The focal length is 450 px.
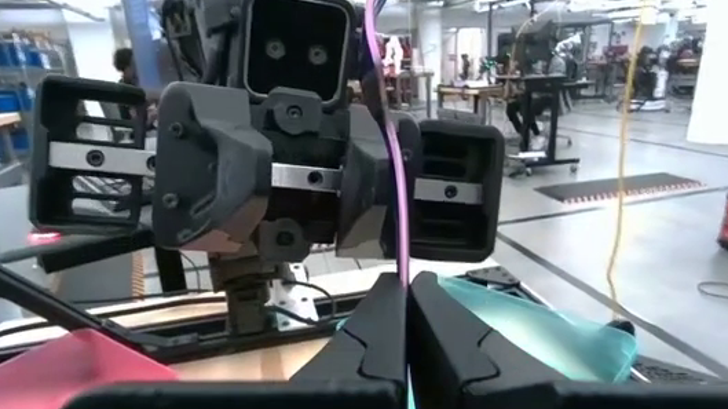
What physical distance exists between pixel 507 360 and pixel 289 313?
0.564 m

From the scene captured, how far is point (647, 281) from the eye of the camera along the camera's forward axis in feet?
8.591

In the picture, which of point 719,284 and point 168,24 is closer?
point 168,24

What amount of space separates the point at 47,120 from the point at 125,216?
4.3 cm

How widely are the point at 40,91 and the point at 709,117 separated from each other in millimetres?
6274

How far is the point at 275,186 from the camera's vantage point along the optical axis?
0.176 meters

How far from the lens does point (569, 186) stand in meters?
4.464

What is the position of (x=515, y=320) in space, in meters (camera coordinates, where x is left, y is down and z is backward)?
(-0.183, 0.140, -0.535)

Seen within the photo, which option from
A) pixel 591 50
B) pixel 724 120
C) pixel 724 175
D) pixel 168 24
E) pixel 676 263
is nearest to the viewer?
pixel 168 24

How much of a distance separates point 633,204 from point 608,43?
285.6cm

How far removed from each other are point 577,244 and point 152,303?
3.095 meters

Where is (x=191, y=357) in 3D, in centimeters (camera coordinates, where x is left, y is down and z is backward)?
(21.7, 19.3, -55.0)

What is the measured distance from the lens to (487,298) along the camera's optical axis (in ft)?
1.828

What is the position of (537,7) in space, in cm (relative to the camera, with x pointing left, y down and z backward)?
(-214.4, -243.3, -558.9)

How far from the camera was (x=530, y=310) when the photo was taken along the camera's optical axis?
0.523 metres

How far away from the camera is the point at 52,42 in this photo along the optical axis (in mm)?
4806

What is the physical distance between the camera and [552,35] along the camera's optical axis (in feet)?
16.653

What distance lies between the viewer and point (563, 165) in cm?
518.2

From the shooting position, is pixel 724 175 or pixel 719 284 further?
pixel 724 175

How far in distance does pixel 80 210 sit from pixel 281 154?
79 millimetres

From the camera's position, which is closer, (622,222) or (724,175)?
(622,222)

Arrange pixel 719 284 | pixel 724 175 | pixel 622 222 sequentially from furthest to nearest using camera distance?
pixel 724 175 > pixel 622 222 > pixel 719 284

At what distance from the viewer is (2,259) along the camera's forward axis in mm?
703
